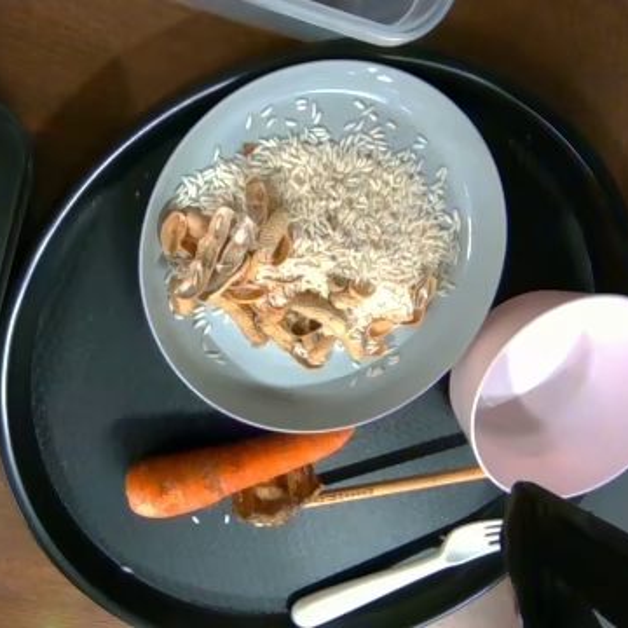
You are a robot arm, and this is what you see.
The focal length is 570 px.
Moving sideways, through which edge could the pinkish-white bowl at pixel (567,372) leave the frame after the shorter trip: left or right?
right
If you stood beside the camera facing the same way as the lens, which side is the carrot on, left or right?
left
